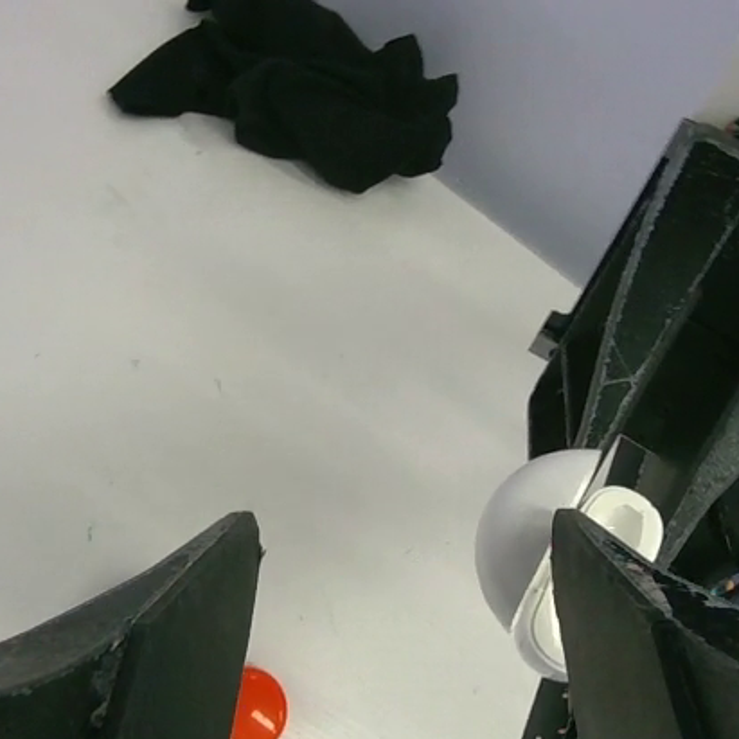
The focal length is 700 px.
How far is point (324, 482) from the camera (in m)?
0.50
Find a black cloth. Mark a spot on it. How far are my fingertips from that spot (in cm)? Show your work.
Where the fingertips would meet: pixel (400, 520), depth ≈ 14.9 cm
Black cloth: pixel (279, 67), depth ≈ 57.7 cm
Forward = object depth - fingertip depth = 57.7 - 14.9 = 42.8 cm
Right of the fingertips ≈ -10.7 cm
Down from the fingertips ≈ -32.0 cm
Distance = √(forward² + right² + down²) = √(42.8² + (-10.7)² + (-32.0)²) = 54.5 cm
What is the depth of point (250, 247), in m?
0.57
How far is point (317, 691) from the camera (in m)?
0.43
